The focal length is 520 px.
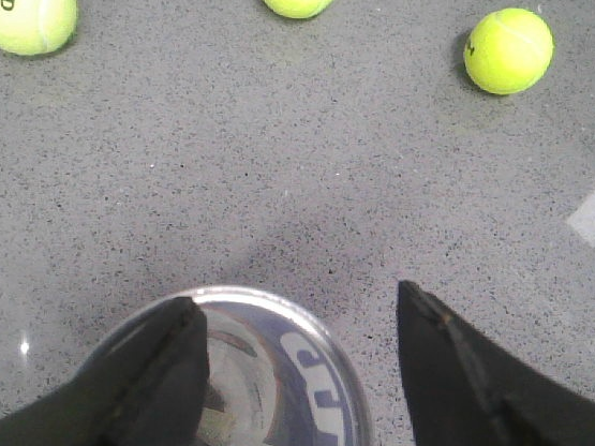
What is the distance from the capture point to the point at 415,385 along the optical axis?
0.361 ft

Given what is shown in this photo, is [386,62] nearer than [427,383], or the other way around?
[427,383]

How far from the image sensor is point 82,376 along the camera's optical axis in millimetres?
84

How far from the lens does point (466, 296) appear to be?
0.371 metres

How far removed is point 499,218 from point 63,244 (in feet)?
1.010

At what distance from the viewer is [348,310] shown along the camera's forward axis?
355 mm

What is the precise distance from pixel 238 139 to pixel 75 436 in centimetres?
33.2

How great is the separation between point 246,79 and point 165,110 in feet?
0.220

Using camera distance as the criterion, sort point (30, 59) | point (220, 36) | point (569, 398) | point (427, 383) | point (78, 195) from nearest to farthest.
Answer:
point (569, 398) → point (427, 383) → point (78, 195) → point (30, 59) → point (220, 36)

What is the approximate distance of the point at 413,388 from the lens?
11.1cm

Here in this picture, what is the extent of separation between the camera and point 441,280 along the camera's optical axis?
0.372 metres

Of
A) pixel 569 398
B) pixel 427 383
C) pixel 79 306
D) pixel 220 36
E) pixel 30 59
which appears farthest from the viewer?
pixel 220 36

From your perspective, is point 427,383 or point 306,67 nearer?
point 427,383

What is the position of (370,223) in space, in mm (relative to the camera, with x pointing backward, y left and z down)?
(-380, -53, 0)

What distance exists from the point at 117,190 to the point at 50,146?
0.056 m

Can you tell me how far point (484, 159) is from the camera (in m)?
0.414

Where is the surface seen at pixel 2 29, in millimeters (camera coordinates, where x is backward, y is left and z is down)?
(-341, 191, -125)

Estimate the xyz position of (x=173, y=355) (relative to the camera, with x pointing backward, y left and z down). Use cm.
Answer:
(-9.7, 2.3, 2.4)

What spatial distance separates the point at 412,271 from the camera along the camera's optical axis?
0.371m

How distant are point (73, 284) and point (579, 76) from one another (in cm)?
44.1

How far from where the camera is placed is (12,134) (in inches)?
14.26

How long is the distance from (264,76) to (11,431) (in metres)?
0.370

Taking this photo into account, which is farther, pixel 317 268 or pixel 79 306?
pixel 317 268
